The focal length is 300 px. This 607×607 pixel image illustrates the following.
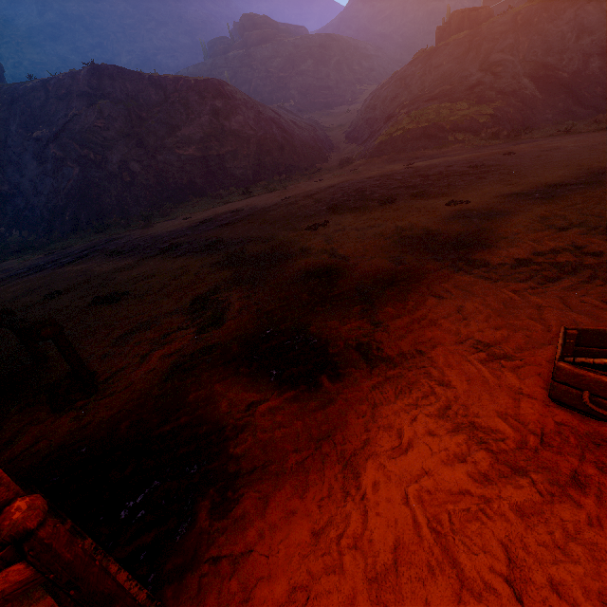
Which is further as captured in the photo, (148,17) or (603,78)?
(148,17)

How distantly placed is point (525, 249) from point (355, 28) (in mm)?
88705

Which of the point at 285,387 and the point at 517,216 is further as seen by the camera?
the point at 517,216

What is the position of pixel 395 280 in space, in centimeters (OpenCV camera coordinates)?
(137, -34, 448)

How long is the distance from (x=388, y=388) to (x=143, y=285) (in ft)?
21.0

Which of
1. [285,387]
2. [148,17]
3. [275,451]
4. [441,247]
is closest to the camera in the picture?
[275,451]

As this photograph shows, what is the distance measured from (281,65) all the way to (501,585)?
65895 millimetres

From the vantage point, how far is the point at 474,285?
388 cm

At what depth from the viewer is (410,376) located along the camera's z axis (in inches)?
106

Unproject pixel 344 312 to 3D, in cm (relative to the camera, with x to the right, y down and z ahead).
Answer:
(54, 12, 397)

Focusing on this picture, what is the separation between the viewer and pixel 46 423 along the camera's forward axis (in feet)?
10.5

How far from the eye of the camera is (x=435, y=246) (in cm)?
534

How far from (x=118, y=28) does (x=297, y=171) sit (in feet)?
258

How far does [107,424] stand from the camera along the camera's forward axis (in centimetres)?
299

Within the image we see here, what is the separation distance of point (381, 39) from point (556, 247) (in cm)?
8101

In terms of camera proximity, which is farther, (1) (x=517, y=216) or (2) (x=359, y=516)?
(1) (x=517, y=216)

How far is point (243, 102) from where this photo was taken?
90.0 ft

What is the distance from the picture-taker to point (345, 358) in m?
3.14

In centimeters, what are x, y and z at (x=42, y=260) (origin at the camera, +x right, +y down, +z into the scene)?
(-1223, -202, 1421)

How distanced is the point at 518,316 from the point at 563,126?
21.4m

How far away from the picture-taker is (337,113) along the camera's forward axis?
153 feet

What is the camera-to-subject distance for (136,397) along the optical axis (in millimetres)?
3295

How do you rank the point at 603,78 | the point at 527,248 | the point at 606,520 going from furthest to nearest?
the point at 603,78, the point at 527,248, the point at 606,520
